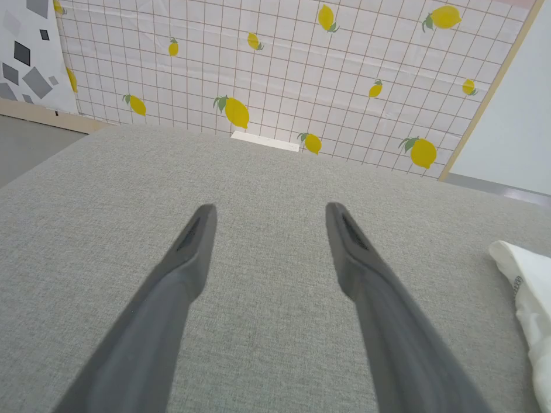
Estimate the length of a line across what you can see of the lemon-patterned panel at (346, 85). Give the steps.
Real span ≈ 126.8 cm
Endpoints: (78, 85), (491, 85)
Span in pixels = 491 − 78 = 413 px
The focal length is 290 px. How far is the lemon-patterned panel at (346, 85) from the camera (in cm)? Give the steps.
Distance from the camera = focal length × real span ÷ span in pixels = 290 × 126.8 ÷ 413 = 89.0 cm
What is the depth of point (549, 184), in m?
1.050
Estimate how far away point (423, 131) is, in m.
0.851
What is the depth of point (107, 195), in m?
0.292
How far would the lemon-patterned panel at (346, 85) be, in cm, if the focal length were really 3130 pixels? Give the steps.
Distance from the camera = focal length × real span ÷ span in pixels = 3130 × 126.8 ÷ 413 = 961.0 cm
